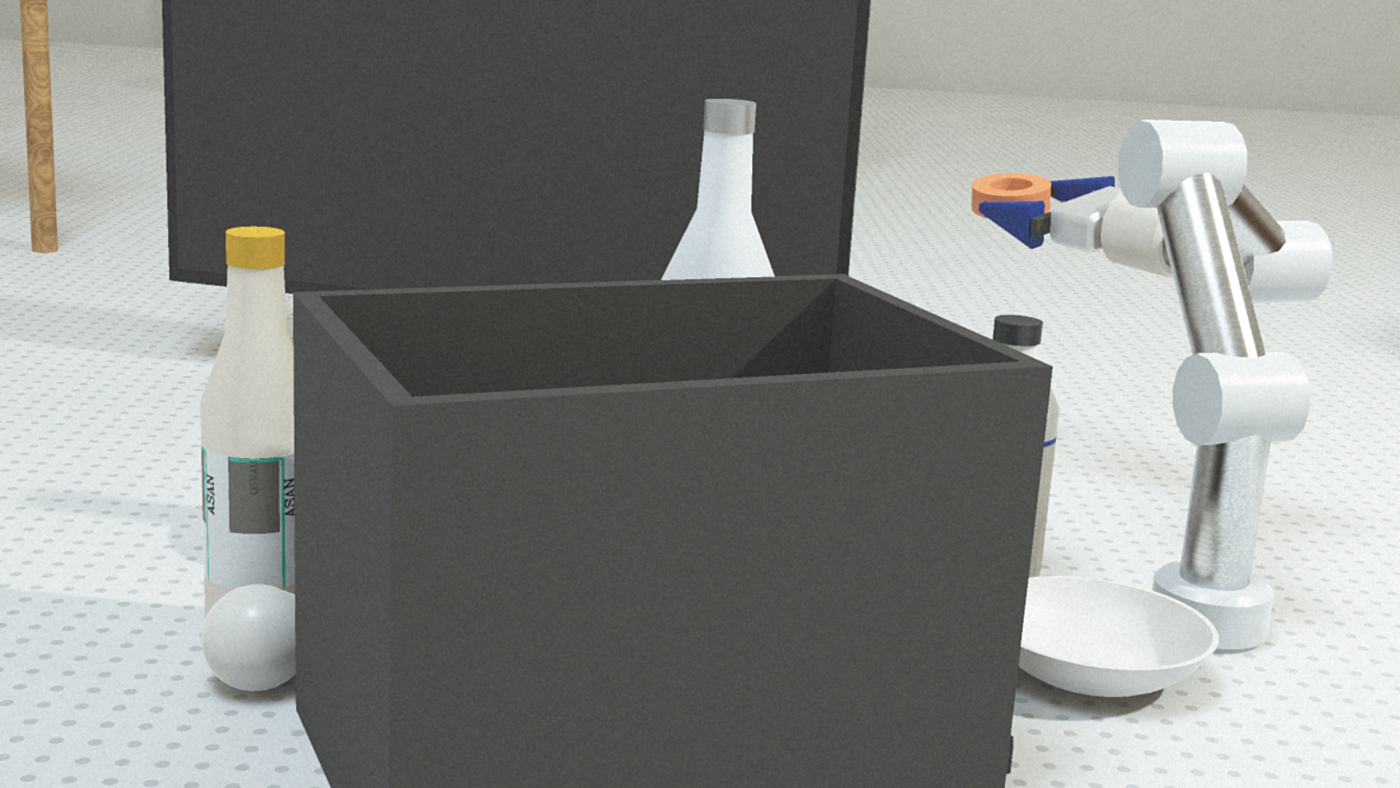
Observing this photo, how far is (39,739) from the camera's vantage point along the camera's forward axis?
84.6 cm

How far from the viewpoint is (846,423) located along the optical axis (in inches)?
29.17

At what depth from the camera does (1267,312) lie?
1996 millimetres

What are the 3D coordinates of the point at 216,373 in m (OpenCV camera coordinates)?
(-0.257, -0.011, 0.921)

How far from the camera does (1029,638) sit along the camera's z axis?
1.018 meters

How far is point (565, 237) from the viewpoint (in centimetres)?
140.3

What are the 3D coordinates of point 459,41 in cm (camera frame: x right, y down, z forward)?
(-19.2, -28.1, 138.1)

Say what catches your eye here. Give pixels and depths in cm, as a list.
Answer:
- bulb [251,637]: 88.2 cm

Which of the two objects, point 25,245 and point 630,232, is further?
point 25,245

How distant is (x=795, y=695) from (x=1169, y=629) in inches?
13.23

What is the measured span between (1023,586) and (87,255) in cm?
142.5

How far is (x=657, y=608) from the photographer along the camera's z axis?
2.390ft

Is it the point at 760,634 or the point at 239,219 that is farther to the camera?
the point at 239,219

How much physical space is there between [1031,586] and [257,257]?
0.487 metres

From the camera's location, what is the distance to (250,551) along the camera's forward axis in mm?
932

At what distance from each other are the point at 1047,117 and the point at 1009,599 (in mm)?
3308

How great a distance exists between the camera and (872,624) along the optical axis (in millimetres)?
775

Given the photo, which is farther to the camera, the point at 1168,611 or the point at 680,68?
the point at 680,68
